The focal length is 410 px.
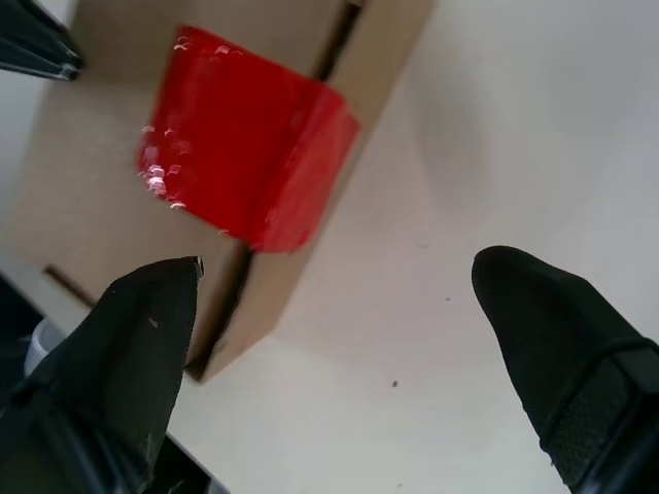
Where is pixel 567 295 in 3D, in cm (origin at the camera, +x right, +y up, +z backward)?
(4.2, -0.9, -7.0)

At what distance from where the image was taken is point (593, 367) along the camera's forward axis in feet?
0.21

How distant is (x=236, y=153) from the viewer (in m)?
0.11

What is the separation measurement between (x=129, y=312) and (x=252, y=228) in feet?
0.15

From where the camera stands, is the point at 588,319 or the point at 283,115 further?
the point at 283,115

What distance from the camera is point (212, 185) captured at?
0.11 meters

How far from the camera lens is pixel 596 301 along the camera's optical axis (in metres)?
0.07

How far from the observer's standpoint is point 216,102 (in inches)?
4.08

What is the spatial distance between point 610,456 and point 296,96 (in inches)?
3.68

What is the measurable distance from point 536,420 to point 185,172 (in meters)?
0.10

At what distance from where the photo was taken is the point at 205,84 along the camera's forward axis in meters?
0.10

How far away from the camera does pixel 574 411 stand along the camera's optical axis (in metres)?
0.07

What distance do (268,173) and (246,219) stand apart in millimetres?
14

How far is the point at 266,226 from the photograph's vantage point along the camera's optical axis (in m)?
0.11

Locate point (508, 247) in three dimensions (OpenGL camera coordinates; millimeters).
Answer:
(43, -1, -95)

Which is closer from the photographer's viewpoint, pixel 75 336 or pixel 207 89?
pixel 75 336

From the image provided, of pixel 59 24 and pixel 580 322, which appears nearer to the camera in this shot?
pixel 580 322

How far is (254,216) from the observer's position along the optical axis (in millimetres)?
108

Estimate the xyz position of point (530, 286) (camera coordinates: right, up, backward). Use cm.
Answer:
(4.0, -0.8, -7.8)

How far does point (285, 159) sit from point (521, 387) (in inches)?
2.91

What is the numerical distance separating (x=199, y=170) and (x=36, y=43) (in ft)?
0.19
